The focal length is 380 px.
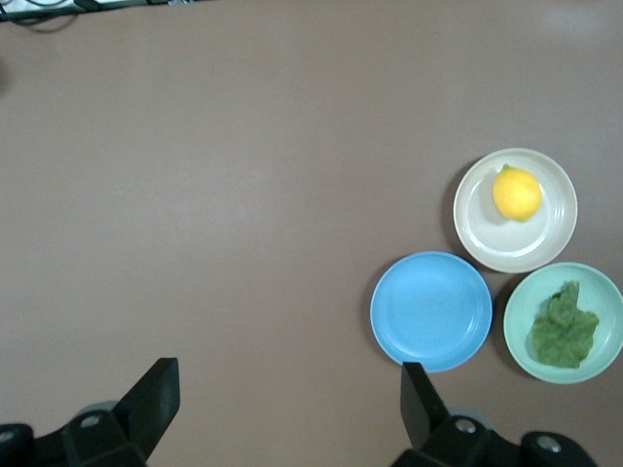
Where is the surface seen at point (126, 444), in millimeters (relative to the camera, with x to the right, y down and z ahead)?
(-46, 50, 90)

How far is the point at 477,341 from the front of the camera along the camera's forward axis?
0.615m

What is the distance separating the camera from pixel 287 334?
64.5 centimetres

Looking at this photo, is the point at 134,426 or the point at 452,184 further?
the point at 452,184

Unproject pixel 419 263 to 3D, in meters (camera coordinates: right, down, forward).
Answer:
(0.173, 0.042, 0.624)

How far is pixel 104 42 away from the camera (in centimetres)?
63.0

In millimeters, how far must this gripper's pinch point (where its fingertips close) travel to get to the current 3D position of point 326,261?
474

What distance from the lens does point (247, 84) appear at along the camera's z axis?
627mm

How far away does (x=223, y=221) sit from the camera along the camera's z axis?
0.638m

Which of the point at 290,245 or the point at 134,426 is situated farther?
the point at 290,245

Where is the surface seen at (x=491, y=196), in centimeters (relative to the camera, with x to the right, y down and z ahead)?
(29.0, -6.9, 61.8)

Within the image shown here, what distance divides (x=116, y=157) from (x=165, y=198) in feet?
0.364

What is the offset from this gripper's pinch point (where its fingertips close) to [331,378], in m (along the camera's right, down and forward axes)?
(0.039, 0.181, 0.483)

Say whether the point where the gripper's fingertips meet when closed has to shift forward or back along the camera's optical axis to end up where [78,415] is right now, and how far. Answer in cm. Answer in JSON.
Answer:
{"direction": "back", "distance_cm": 5.9}

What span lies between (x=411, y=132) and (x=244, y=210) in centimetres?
30.6

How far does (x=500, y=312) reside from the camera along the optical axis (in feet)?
2.082

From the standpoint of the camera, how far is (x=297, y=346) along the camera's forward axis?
64.6 centimetres

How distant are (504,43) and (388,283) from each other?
43.9 centimetres

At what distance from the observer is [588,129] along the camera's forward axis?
0.617 meters

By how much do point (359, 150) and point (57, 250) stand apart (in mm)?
546

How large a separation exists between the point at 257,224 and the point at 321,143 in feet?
0.566

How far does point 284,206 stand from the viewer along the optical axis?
63.4 centimetres

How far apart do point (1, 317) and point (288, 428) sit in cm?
53.8

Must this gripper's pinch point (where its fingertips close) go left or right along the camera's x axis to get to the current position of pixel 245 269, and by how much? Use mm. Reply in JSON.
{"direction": "left", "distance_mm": 106}

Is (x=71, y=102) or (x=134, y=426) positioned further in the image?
(x=71, y=102)
